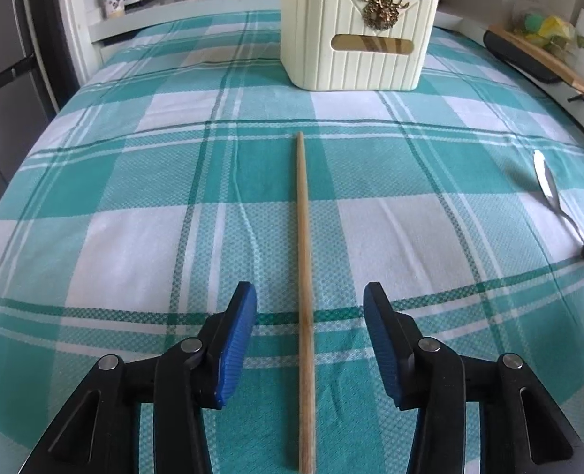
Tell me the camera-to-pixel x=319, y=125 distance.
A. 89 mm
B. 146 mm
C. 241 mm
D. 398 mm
C.
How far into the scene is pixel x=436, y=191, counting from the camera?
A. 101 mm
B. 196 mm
B.
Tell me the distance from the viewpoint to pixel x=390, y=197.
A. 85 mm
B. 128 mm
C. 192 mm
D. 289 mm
C.
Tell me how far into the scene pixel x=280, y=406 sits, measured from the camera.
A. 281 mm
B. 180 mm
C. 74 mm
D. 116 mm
D.
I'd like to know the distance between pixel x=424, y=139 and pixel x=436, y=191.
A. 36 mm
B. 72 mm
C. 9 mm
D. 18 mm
B.
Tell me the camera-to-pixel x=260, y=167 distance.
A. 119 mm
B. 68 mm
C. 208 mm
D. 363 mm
C.
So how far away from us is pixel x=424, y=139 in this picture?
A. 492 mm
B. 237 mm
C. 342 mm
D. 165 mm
B.
